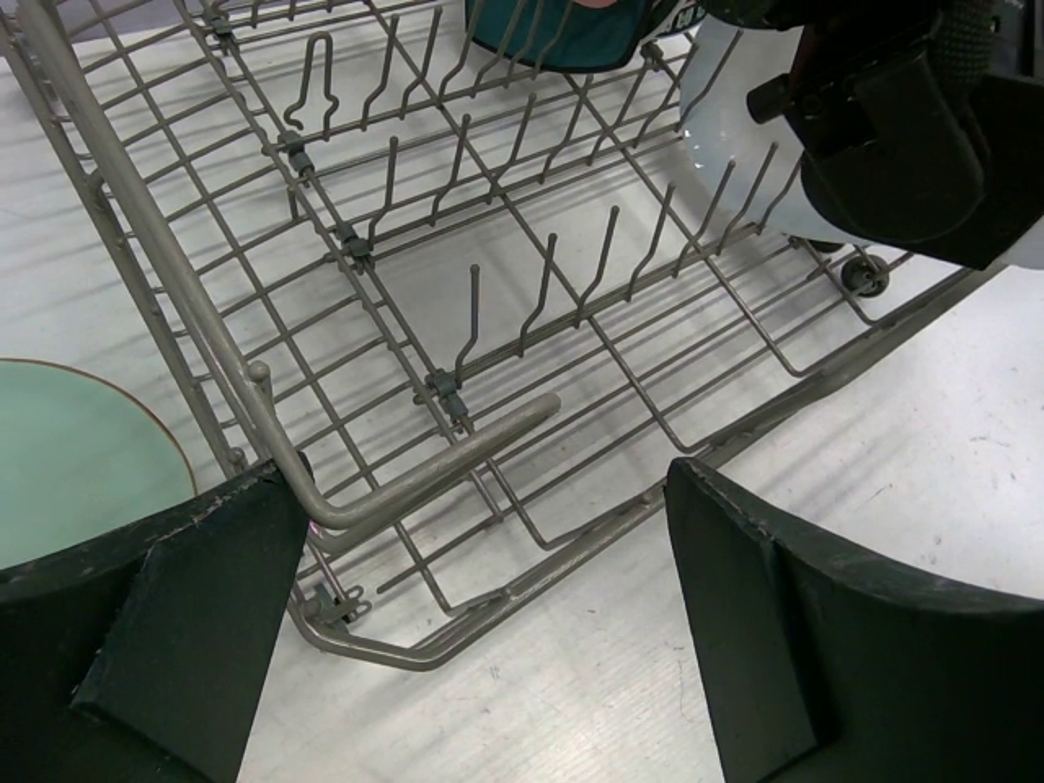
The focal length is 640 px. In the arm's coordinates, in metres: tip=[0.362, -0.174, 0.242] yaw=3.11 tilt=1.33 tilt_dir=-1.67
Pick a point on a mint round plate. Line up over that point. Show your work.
Mint round plate: pixel (92, 464)
Going straight down, the gripper lands at: (397, 599)
Error right in the picture ≈ -0.166 m
Error up in the picture ≈ 0.062 m
Picture right, in the arm's axes = (cos(yaw), sin(yaw)) = (cos(3.11), sin(3.11)) = (-1.000, 0.032)
Picture up, in the arm's axes = (-sin(yaw), cos(yaw)) = (-0.032, -1.000)
Move = error right × picture right + error up × picture up = -0.166 × (-1.000, 0.032) + 0.062 × (-0.032, -1.000) = (0.164, -0.067) m
Target = tip + move = (0.362, -0.174) + (0.164, -0.067) = (0.526, -0.241) m
Distance to move = √(0.164² + (-0.067)²) = 0.177 m
Lined up already (within 0.02 m)? 0.177 ≥ 0.02, so no
